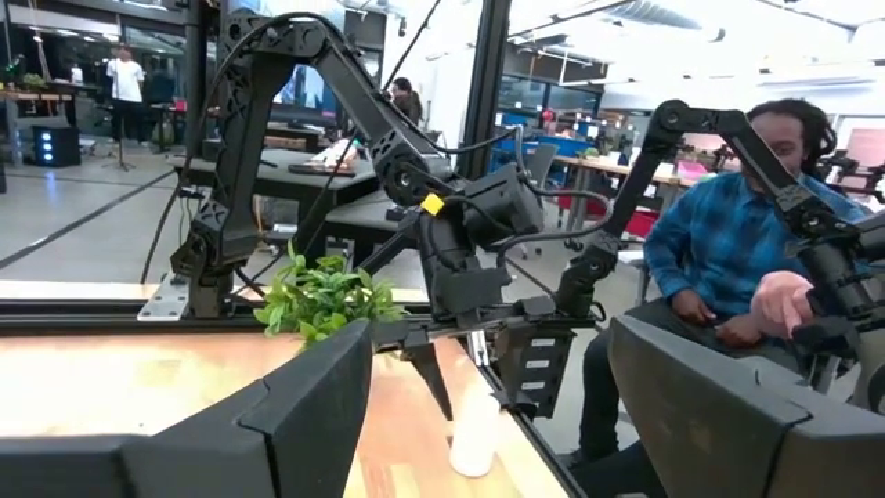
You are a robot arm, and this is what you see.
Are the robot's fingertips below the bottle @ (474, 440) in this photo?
No
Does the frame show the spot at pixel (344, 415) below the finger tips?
Yes
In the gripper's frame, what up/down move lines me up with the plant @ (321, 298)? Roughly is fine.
Down 15 cm
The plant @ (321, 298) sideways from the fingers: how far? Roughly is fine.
Left 14 cm
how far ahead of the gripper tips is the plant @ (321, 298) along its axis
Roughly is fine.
Approx. 33 cm
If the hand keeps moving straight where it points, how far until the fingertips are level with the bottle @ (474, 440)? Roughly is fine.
Approx. 28 cm
